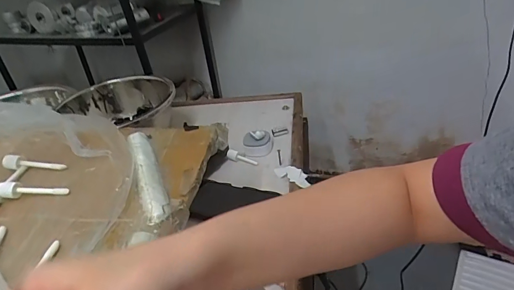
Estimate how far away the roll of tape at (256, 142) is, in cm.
70.6
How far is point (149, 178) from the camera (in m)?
0.410
